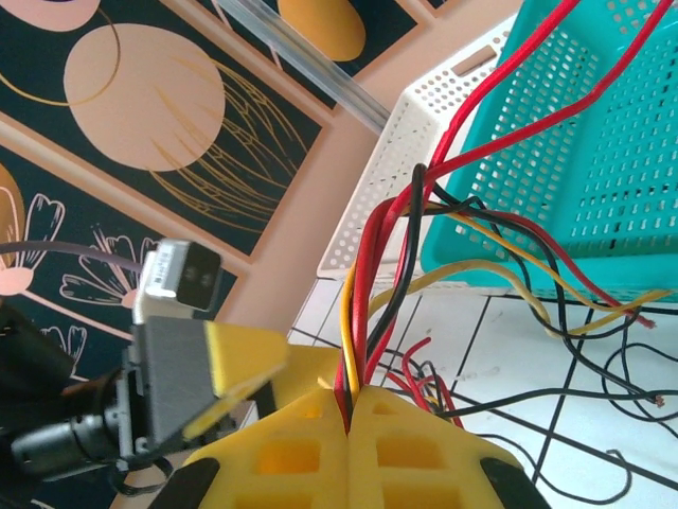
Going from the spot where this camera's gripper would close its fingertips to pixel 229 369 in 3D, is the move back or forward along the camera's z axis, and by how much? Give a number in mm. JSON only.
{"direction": "forward", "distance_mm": 93}

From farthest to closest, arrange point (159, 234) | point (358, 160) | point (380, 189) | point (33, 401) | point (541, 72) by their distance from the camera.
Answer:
point (358, 160), point (159, 234), point (380, 189), point (541, 72), point (33, 401)

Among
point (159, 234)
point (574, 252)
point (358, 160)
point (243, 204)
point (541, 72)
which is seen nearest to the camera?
point (574, 252)

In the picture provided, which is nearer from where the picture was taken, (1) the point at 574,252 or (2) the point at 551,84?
(1) the point at 574,252

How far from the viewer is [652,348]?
0.263 m

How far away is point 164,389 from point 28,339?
111mm

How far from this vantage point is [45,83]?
0.643 metres

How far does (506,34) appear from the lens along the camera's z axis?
49.4 cm

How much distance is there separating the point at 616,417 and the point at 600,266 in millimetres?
120

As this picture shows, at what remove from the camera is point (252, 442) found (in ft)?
0.227

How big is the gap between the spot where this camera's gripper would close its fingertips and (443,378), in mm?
323

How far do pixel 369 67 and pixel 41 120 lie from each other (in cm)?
56.3

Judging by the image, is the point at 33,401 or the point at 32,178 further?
the point at 32,178

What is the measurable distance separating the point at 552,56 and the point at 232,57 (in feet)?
1.910

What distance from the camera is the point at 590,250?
13.04 inches

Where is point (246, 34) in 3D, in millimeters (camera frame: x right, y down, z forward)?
(-176, -426, 789)

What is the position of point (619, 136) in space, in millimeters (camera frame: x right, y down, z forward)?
(247, -108, 364)

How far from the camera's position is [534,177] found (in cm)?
37.0

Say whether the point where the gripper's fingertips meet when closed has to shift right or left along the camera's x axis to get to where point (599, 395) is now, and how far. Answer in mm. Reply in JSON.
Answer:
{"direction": "right", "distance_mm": 170}

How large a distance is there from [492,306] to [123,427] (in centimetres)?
31.4

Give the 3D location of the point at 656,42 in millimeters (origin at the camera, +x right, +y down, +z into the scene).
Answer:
(294, -200, 385)

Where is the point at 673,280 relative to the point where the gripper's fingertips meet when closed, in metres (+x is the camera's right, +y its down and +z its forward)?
(0.139, -0.025, 0.081)

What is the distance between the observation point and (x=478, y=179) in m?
0.353

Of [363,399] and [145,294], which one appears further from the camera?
[145,294]

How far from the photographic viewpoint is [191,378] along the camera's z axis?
187 millimetres

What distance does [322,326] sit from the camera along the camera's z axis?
64.8 cm

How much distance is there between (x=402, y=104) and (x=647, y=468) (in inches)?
21.65
